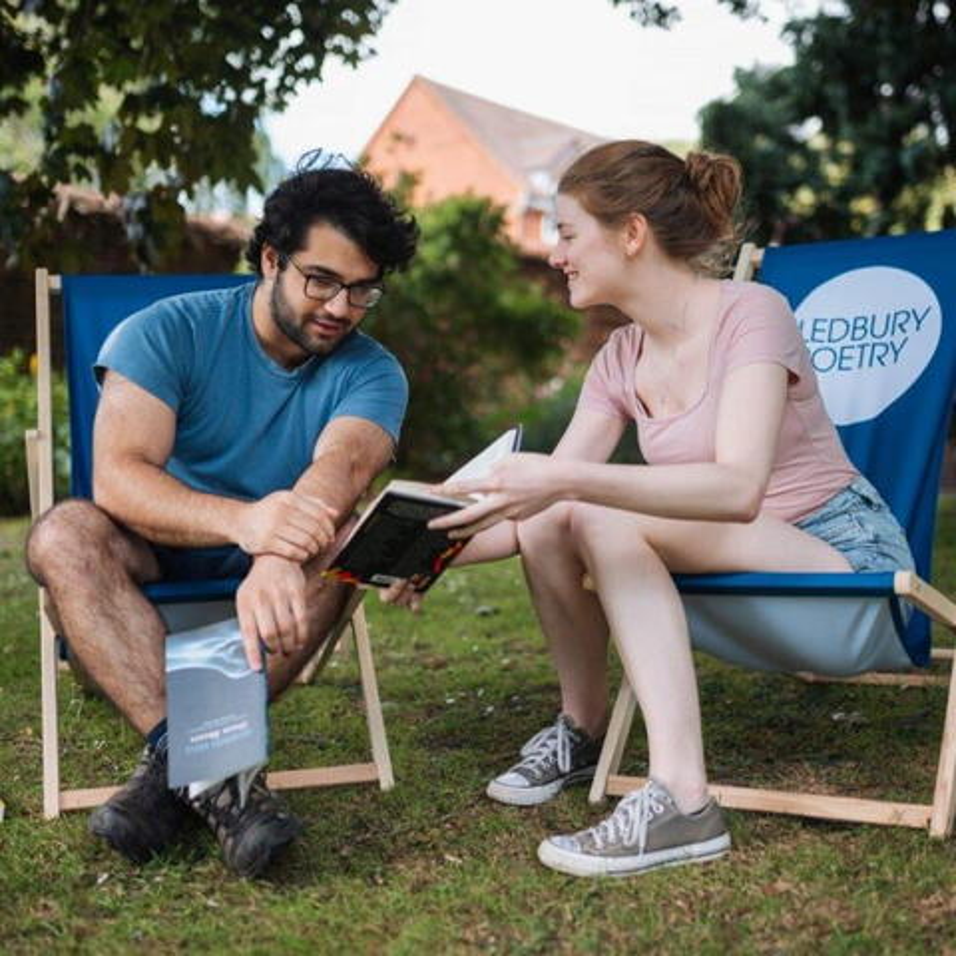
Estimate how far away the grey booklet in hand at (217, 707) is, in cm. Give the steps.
Edge pixels: (208, 624), (213, 788)
Actual size ≈ 28.3 cm
Apparent size = √((213 - 208)² + (788 - 624)²) = 164 px
Focal length ≈ 1270 px
Distance from the camera = focal length · actual size / apparent size = 1270 · 28.3 / 164 = 219.2 cm
